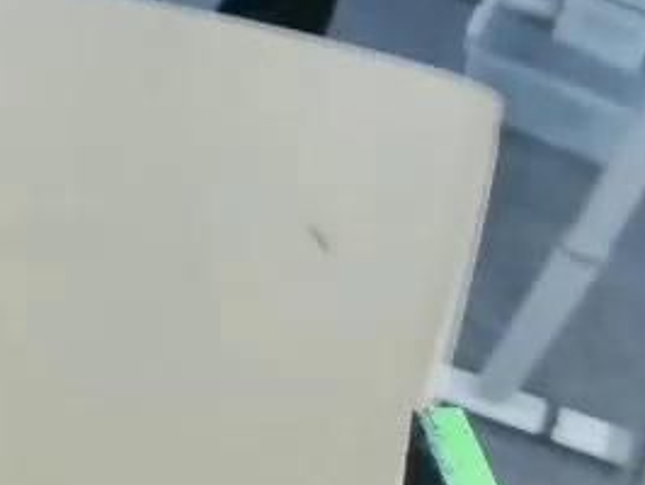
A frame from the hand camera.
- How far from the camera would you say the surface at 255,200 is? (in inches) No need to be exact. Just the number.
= 18
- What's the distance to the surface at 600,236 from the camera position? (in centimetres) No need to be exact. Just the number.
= 101
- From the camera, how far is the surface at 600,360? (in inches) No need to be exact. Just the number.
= 60
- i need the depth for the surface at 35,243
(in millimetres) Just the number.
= 420
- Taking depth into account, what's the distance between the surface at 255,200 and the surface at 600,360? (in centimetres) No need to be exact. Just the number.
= 122
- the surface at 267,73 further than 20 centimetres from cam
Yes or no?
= yes
